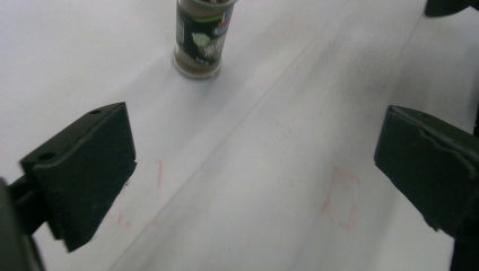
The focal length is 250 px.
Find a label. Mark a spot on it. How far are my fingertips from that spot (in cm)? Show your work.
Where the fingertips would meet: pixel (250, 125), depth ≈ 10.8 cm
Label: pixel (200, 31), depth ≈ 16.1 cm
Ahead = object depth - fingertip depth = 16.1 - 10.8 = 5.3 cm
Right of the fingertips ≈ -3.1 cm
Down from the fingertips ≈ -6.5 cm
Straight-line distance = sqrt(ahead^2 + right^2 + down^2) = sqrt(5.3^2 + (-3.1)^2 + (-6.5)^2) = 8.9 cm
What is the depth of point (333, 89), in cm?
24.3
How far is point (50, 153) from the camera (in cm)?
5.5
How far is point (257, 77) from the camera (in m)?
0.23
